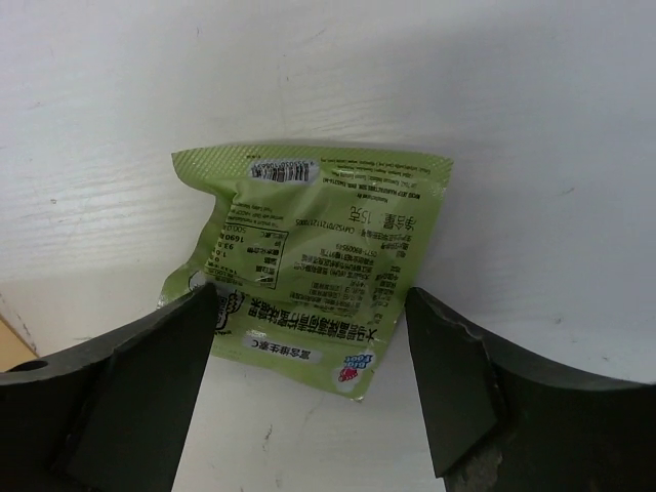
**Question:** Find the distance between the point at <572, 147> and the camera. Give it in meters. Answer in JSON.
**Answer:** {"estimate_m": 0.126}

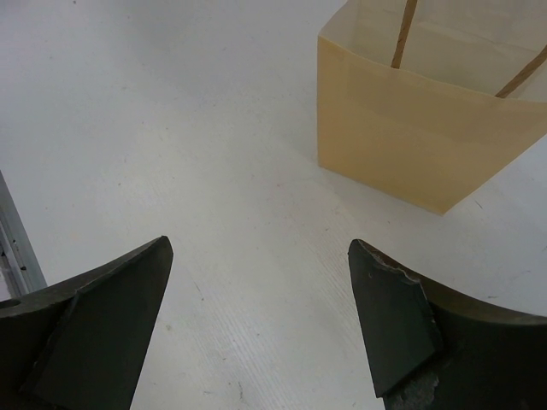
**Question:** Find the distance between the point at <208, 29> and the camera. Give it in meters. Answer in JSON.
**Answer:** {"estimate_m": 0.476}

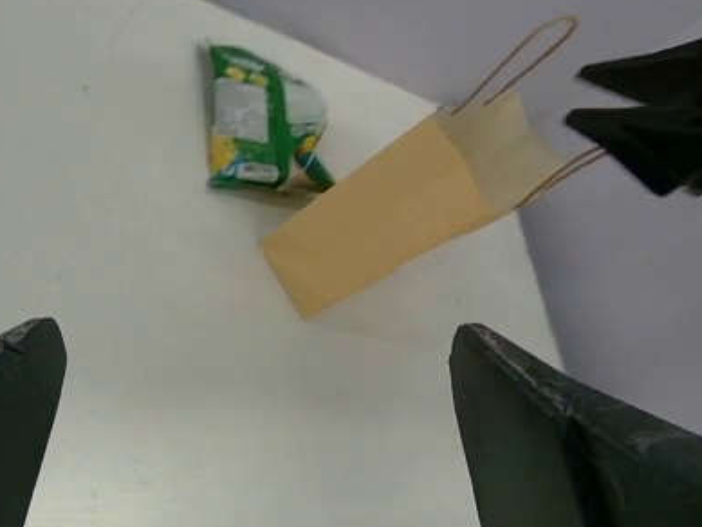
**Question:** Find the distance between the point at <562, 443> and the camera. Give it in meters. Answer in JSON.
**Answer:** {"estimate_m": 0.094}

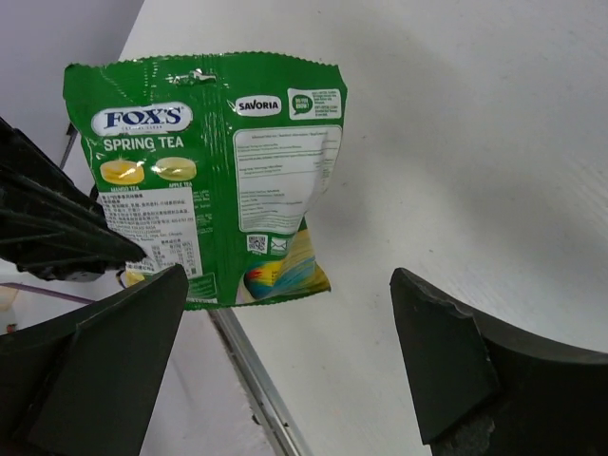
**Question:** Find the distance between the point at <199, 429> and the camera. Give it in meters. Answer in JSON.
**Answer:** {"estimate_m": 0.471}

